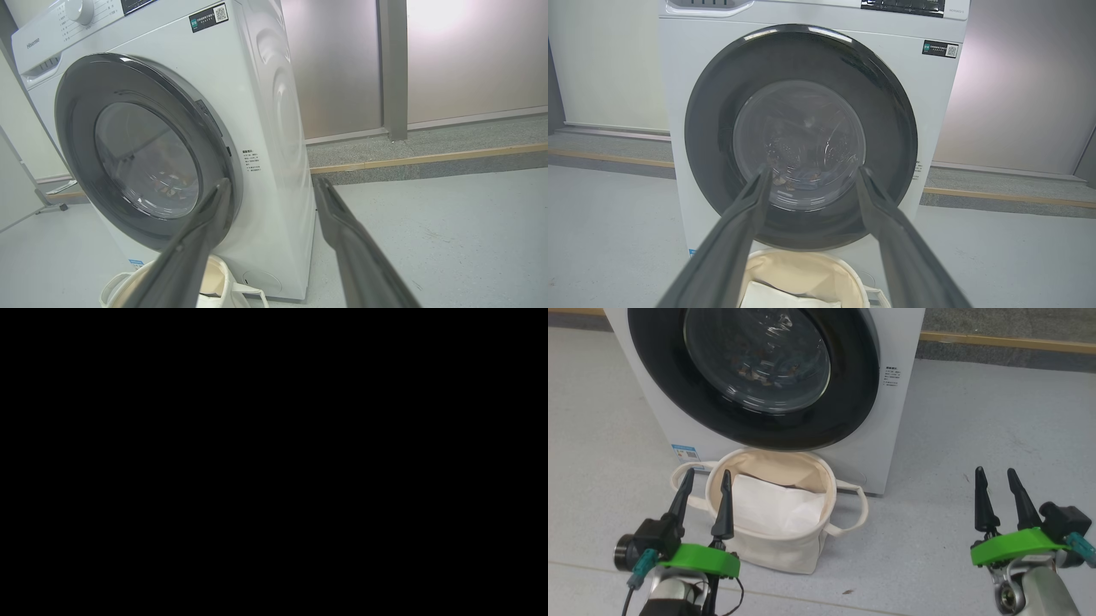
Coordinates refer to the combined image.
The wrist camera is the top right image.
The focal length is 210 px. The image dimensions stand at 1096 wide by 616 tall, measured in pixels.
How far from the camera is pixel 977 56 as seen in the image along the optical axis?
3.887 ft

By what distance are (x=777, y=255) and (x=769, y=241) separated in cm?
7.3

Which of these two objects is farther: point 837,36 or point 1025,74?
point 1025,74

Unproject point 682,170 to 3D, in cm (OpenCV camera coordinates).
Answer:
(-33.3, 5.1, 49.5)

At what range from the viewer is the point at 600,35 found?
3.804 feet

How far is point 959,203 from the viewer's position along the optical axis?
1.20m

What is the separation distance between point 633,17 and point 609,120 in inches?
28.17

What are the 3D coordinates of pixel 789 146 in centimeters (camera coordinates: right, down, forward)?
(-7.3, -0.6, 48.8)

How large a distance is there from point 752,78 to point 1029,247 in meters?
1.29

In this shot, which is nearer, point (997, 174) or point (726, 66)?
point (726, 66)

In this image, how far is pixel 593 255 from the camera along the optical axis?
0.69 metres

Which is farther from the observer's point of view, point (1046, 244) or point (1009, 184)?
point (1009, 184)

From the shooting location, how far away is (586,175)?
1.20 metres

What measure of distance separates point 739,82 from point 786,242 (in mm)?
364

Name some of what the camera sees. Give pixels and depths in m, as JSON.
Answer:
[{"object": "pale flat partition", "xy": [603, 64], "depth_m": 1.220}, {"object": "washing machine", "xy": [671, 85], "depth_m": 0.417}]

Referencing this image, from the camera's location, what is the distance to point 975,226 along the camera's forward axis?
100.2cm

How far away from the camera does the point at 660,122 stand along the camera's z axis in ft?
4.47

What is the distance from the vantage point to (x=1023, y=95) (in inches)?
49.00
